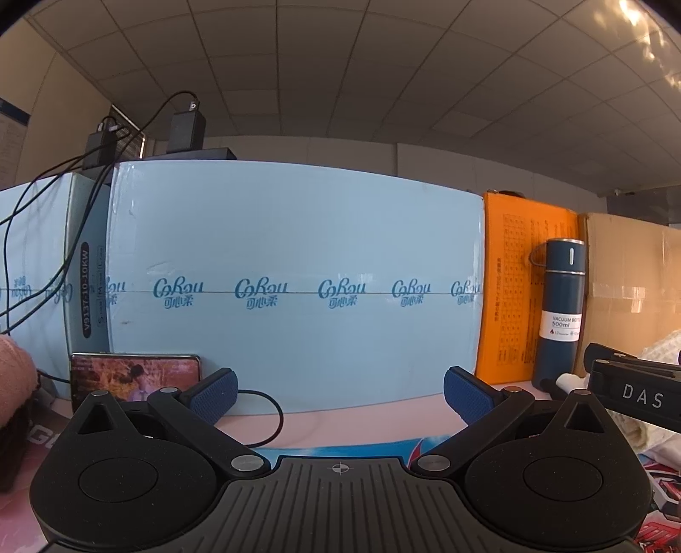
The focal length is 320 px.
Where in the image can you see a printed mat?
(341, 447)

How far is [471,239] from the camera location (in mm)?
396

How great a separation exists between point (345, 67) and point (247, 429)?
2844mm

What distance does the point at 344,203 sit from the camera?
335mm

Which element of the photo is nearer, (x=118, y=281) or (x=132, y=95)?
(x=118, y=281)

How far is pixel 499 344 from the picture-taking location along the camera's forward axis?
41.9 cm

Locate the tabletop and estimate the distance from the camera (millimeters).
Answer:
(362,419), 327 millimeters

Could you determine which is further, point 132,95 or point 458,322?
point 132,95

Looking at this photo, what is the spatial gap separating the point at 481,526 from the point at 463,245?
0.388 meters

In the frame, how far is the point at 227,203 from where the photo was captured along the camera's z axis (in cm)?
29.6

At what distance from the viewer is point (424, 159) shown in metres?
3.941

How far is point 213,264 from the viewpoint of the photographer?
29.6 cm

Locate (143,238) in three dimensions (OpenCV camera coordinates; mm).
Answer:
(-198, -54, 271)

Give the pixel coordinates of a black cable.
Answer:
(281, 414)

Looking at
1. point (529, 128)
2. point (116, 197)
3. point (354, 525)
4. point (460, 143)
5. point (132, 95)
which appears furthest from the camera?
point (460, 143)

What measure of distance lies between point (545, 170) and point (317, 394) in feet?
16.946

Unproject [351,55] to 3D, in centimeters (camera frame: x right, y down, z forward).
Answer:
(8.3, -192.8, 205.1)

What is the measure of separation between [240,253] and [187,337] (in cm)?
10.1

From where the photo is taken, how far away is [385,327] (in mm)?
360

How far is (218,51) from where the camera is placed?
186.2 cm

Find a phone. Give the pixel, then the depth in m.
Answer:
(134, 374), 0.264 m

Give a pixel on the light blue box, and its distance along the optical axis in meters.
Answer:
(294, 255), 0.322 meters
